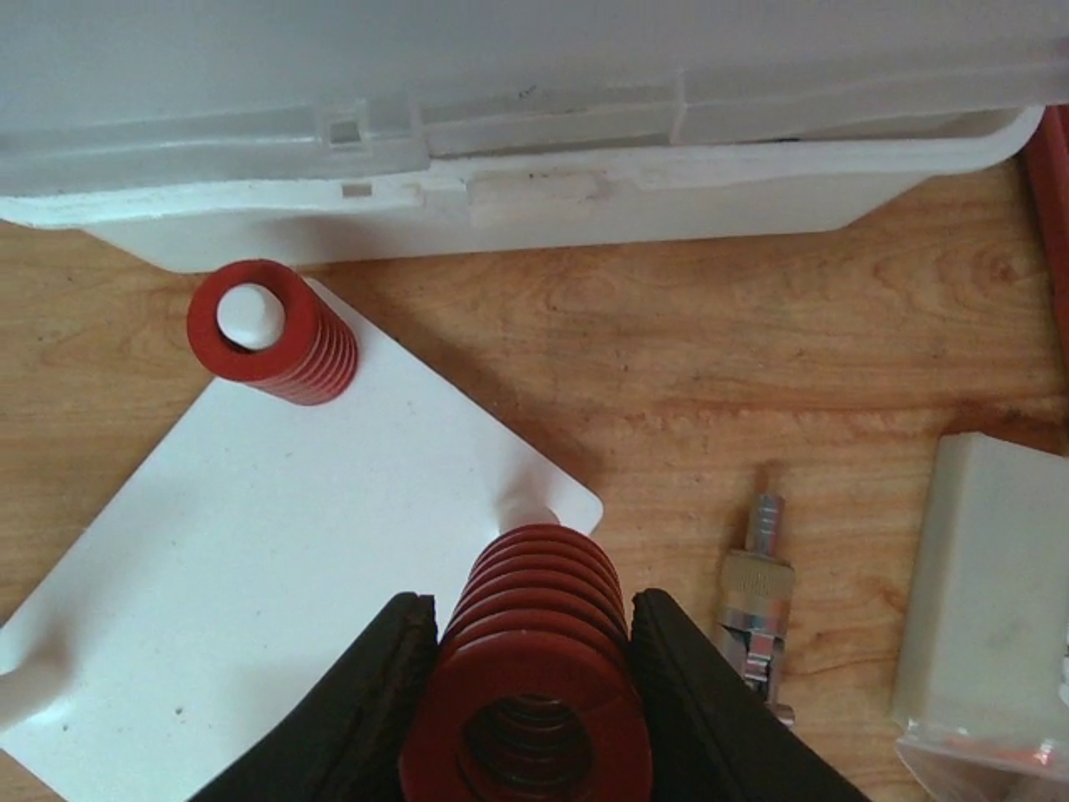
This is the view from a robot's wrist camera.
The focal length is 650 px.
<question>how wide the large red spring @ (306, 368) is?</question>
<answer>2.8 cm</answer>
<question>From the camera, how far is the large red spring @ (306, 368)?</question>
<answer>15.9 cm</answer>
